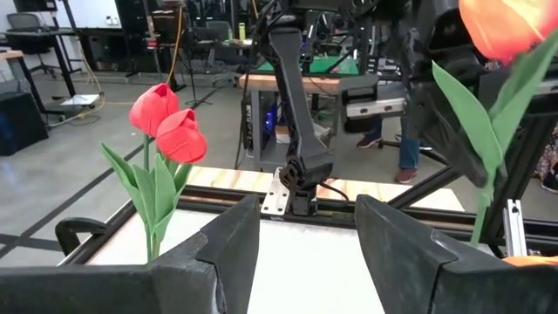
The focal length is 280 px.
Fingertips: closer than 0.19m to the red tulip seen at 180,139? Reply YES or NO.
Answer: YES.
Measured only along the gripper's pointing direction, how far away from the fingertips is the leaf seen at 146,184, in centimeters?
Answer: 14
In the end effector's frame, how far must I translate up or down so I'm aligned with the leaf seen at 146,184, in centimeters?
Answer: down 5
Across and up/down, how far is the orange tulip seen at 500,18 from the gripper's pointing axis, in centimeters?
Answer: right 13 / up 8
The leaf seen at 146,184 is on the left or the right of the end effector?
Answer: left
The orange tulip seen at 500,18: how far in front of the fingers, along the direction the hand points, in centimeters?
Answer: 10
